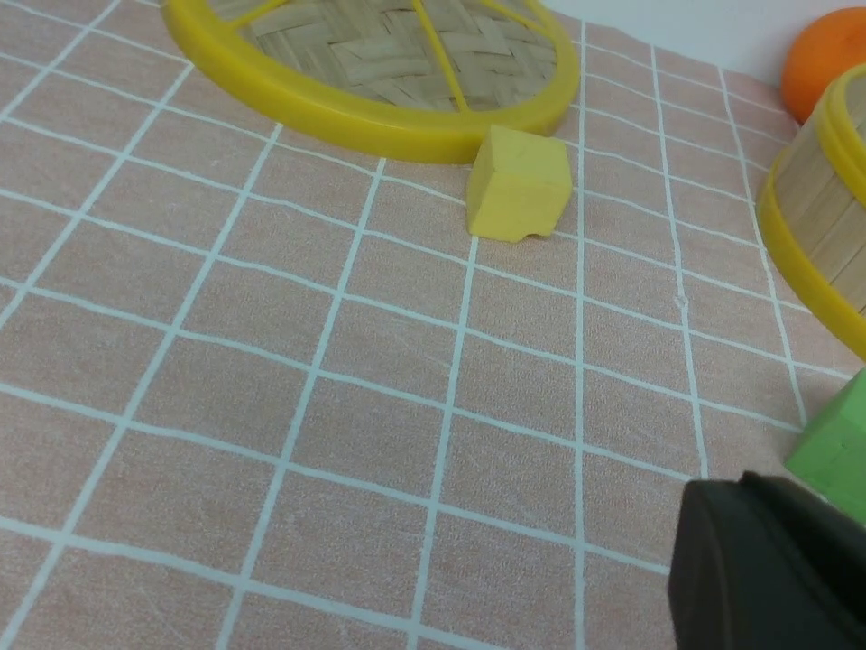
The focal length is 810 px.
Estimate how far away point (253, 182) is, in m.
0.343
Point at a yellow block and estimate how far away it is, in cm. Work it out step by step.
Position in the image: (522, 177)
Opposite edges: (507, 242), (532, 134)
Span in pixels = √((532 − 507)² + (242 − 134)²) = 111 px
Physical span ≈ 4.8 cm
Depth = focal length × physical span ÷ span in pixels = 810 × 4.8 ÷ 111 = 35.0 cm
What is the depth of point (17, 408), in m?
0.239
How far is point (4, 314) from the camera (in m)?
0.261
